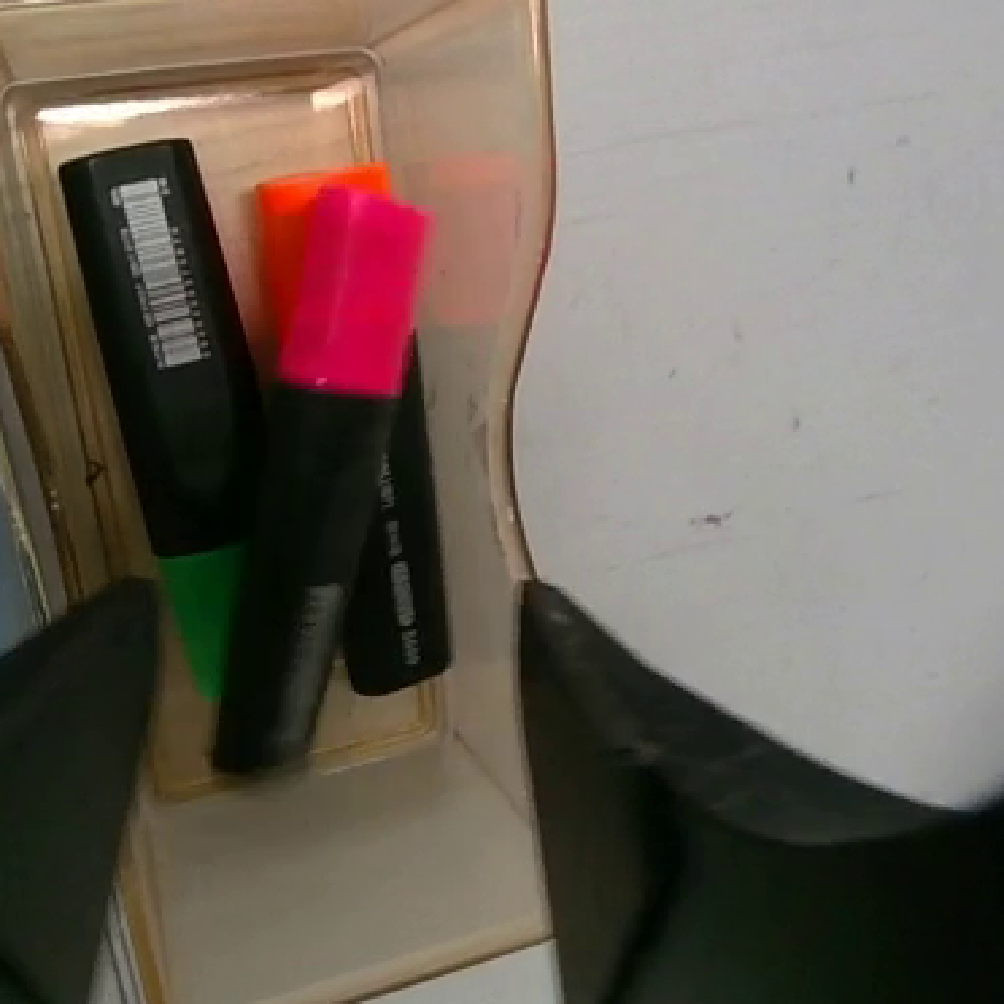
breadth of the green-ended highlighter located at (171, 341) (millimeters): 26
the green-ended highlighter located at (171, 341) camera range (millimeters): 187
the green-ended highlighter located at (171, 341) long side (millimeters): 80
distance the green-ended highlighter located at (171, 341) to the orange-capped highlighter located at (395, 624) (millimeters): 72
